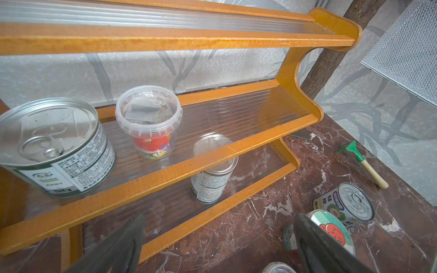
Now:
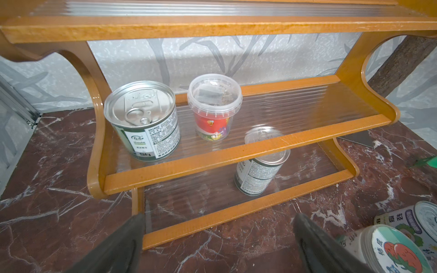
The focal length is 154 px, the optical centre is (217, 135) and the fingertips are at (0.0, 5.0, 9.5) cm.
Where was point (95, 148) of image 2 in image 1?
out of view
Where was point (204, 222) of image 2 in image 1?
[159, 244]
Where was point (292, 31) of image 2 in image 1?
[220, 46]
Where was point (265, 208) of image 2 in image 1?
[223, 213]
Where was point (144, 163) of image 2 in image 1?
[66, 199]
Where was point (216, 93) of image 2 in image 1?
[152, 108]
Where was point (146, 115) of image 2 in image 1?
[54, 143]
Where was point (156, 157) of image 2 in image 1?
[80, 190]
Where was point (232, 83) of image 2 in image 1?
[171, 95]
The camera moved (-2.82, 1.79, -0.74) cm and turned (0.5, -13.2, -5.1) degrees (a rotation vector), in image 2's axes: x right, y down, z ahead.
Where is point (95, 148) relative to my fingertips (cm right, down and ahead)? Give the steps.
Same point in image 1: out of view, so can't triangulate
Depth ≈ 17.9 cm
Right of the camera ≈ -14.3 cm
Down from the camera ≈ 1.4 cm
From the fingertips = (right, down, depth) - fingertips = (-14.3, 1.4, 17.9) - (0.0, 5.0, 9.5) = (-14.3, -3.6, 8.4) cm
Would closing now pinch that exact spot? no
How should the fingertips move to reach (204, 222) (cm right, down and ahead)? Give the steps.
Same point in image 1: (159, 244)
Lens distortion: small
Without the rotation = (159, 244) rotated by (-0.5, 13.2, 5.1) degrees = (188, 235)
Shift in x = 188 - 204 = -16 px
Pixels from centre = 188 - 217 = -29 px
Depth = (focal length · move right - pixels from centre · move ahead) / shift = (154 · (-2.82) - (-29) · (-0.74)) / (-16) = (-434.28 - 21.46) / (-16) = -455.74 / (-16) = 28.5 cm
Right of the camera ≈ -2.3 cm
Down from the camera ≈ 15.2 cm
From the fingertips = (right, down, depth) - fingertips = (-2.3, 15.2, 28.5) - (0.0, 5.0, 9.5) = (-2.3, 10.2, 19.0) cm
Would closing now pinch that exact spot? no
